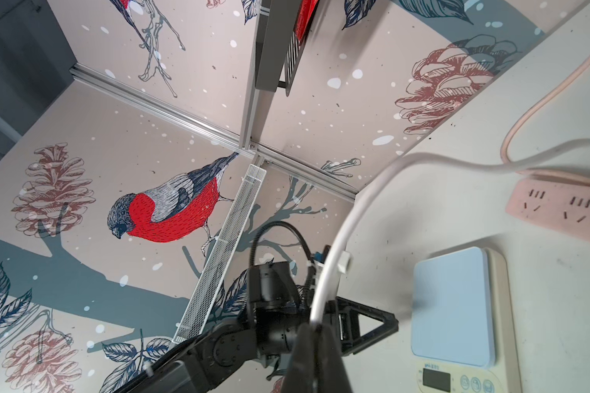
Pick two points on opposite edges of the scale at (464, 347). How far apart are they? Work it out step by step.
Real span ≈ 12.8 cm
Opposite edges: (411, 345), (513, 333)
Span in the image = √((513 − 411)² + (345 − 333)²) = 103 px
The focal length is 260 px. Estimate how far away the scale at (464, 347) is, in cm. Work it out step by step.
Depth = focal length × real span ÷ span in the image = 260 × 12.8 ÷ 103 = 32.3 cm
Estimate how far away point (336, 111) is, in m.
0.69
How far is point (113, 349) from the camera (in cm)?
59.5
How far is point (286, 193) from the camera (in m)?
0.89
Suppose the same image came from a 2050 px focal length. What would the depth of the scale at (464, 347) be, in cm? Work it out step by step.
Depth = focal length × real span ÷ span in the image = 2050 × 12.8 ÷ 103 = 254.8 cm
